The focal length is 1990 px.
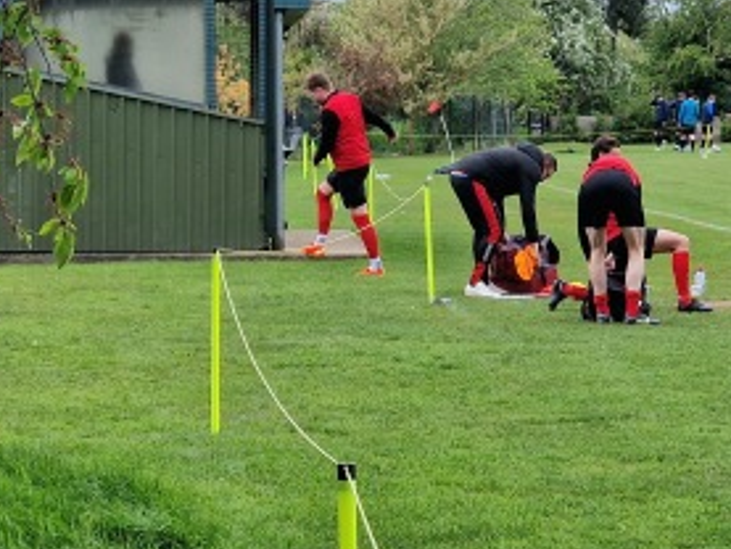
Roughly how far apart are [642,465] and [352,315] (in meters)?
6.67

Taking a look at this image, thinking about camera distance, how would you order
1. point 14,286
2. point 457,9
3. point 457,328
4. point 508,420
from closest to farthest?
point 508,420
point 457,328
point 14,286
point 457,9

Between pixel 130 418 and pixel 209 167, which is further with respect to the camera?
pixel 209 167

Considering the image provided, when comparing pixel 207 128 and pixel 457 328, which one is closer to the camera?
pixel 457 328

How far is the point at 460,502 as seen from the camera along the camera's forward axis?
8.30m

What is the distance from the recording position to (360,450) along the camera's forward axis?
960 centimetres

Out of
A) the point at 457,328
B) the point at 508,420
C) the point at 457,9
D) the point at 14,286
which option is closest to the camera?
the point at 508,420

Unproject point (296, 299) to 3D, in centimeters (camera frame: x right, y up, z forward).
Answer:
(-59, -21, 1697)

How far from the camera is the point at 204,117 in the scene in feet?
69.7

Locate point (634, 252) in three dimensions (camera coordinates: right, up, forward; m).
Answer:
(1.99, 0.17, 14.79)

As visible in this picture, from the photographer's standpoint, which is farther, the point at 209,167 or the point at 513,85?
the point at 513,85

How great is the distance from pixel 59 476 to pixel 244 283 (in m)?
10.5

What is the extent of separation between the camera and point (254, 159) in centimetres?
2146

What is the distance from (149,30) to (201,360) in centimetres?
945

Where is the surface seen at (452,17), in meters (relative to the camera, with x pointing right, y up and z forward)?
(3.11, 9.21, 71.43)

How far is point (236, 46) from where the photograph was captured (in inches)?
1883

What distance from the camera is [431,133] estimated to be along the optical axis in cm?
6943

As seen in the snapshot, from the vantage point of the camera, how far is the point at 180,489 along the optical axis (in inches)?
325

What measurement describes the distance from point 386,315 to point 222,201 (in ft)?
20.3

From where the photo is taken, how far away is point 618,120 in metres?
72.8

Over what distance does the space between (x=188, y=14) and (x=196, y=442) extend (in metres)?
12.4

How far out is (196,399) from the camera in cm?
1117

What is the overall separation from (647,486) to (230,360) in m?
4.79
